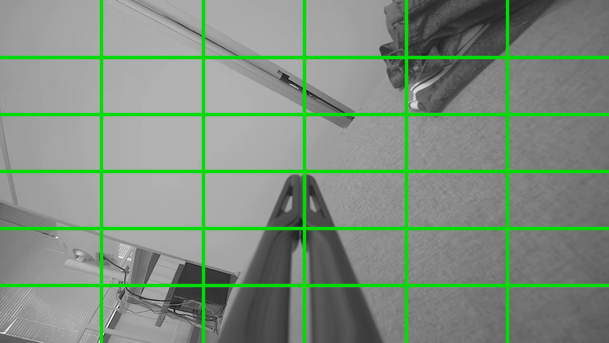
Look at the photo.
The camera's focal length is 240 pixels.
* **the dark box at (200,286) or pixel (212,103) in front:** Pixel (212,103)
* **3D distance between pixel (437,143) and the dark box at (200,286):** 2515 mm
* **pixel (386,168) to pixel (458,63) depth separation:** 48 mm
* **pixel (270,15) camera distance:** 565 mm
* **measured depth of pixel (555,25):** 158 mm
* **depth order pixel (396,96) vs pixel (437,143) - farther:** Pixel (396,96)
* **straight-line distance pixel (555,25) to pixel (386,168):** 172 mm
